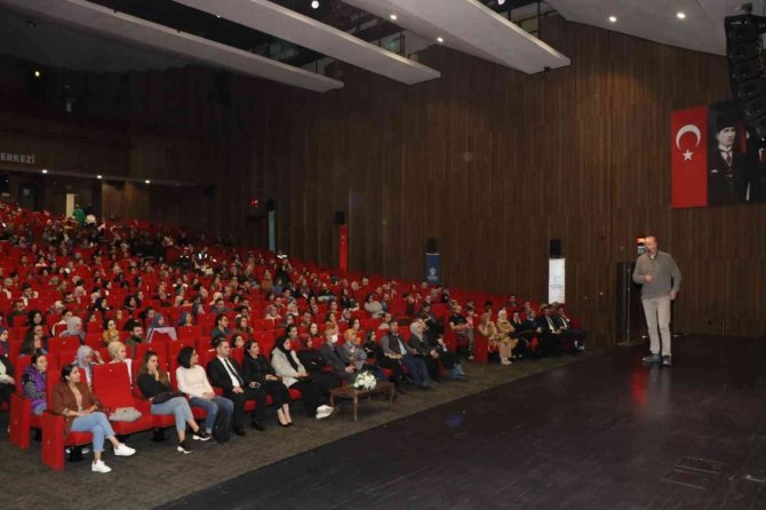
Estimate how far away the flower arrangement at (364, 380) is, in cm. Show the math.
Opposite edges: (352, 383), (377, 383)
Real size ~ 23.8 cm
Size in pixels = 377 - 352 = 25 px
Focal length ~ 630 px
Depth = focal length * real size / size in pixels = 630 * 23.8 / 25 = 599.8 cm
